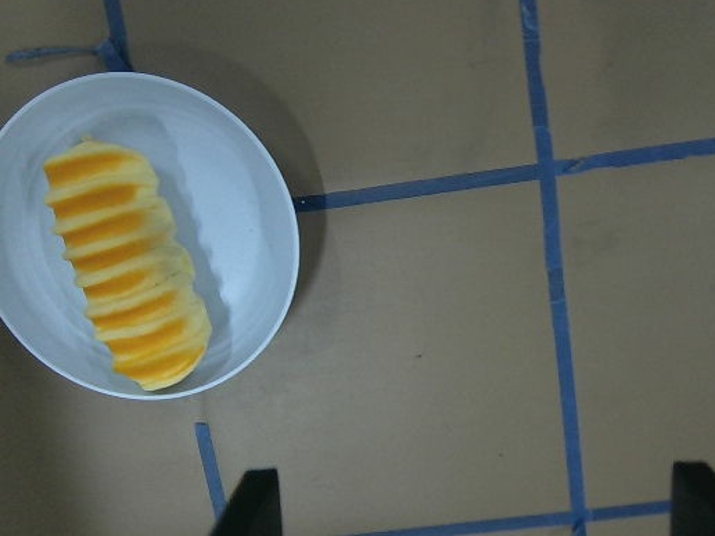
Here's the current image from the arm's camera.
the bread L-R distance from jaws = left: 7.4 inches
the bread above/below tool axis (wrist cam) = up: 1.9 inches
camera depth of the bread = 14.4 inches
